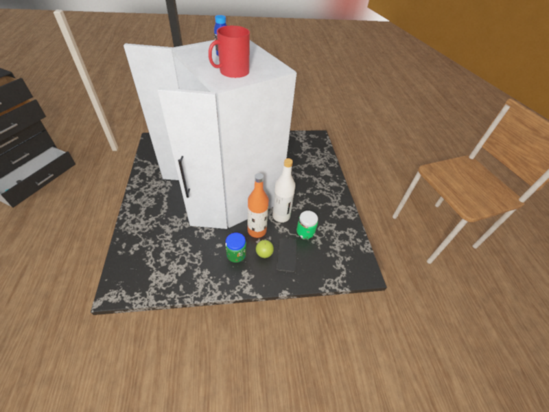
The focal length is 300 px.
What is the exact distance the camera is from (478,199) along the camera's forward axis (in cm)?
164.8

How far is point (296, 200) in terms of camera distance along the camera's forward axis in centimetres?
135.8

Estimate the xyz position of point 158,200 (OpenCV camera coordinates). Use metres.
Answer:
(-0.505, -0.025, 1.306)

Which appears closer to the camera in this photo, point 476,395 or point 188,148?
point 188,148

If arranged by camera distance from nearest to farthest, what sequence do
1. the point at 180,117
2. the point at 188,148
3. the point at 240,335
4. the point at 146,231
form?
1. the point at 180,117
2. the point at 188,148
3. the point at 146,231
4. the point at 240,335

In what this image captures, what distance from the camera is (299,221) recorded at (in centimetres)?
117.5

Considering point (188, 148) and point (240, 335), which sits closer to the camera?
point (188, 148)

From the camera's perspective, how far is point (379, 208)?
2.184 m

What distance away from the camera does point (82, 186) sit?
2141 mm

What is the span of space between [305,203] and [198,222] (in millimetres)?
469

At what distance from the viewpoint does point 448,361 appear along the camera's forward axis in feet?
4.992

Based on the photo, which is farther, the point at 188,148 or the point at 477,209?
the point at 477,209

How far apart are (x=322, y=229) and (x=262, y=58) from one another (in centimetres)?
68.3

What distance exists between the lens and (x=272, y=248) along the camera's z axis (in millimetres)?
1123

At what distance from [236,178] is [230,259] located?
30.3 centimetres

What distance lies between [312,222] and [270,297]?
320 millimetres

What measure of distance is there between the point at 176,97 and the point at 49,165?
1.828m

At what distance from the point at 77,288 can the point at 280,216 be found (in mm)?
1246

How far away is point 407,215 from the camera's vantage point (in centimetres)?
215.8

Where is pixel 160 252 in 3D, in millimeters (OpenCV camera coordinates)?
(-429, 175, 1137)

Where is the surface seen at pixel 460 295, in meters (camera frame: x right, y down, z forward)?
(1.094, 0.526, 1.767)

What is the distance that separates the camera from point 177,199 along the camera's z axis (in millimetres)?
1315

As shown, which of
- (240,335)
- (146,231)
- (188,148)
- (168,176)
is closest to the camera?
(188,148)
